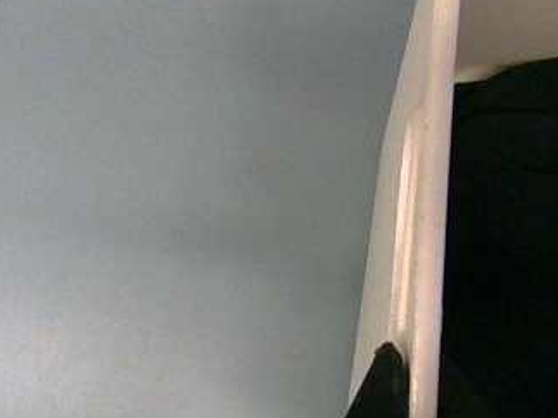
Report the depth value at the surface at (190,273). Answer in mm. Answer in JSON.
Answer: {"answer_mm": 316}
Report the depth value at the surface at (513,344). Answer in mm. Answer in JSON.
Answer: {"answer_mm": 260}
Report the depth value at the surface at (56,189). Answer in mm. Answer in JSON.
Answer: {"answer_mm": 323}
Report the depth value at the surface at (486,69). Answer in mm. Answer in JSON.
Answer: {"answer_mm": 287}
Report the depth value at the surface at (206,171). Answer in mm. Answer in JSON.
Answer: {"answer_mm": 323}
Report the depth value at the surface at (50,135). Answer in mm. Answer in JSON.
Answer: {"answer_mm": 327}
